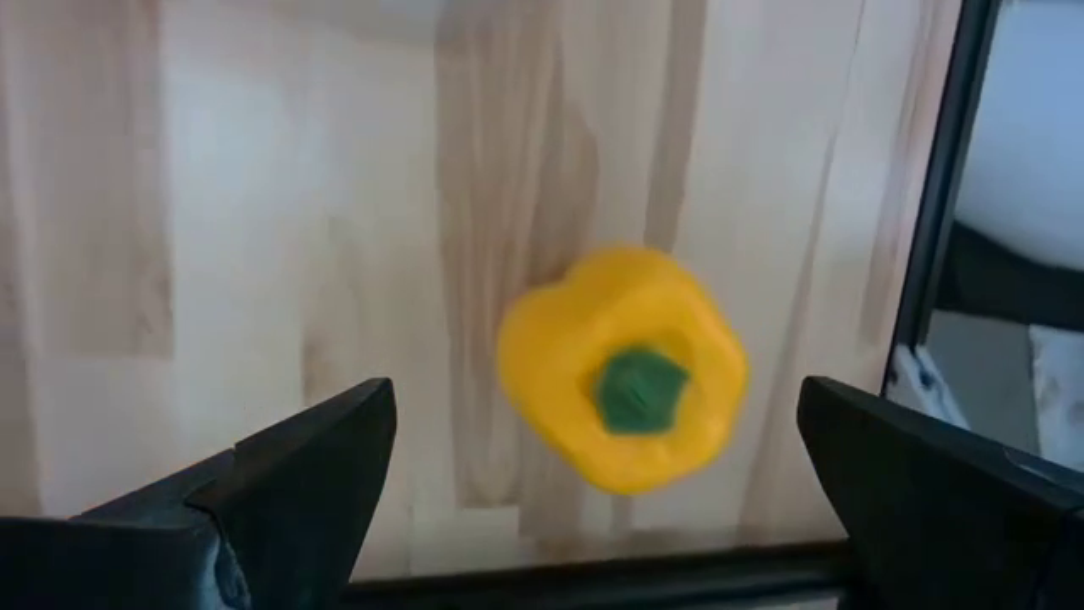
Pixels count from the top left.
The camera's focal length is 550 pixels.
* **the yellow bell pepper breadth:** 7.0 cm.
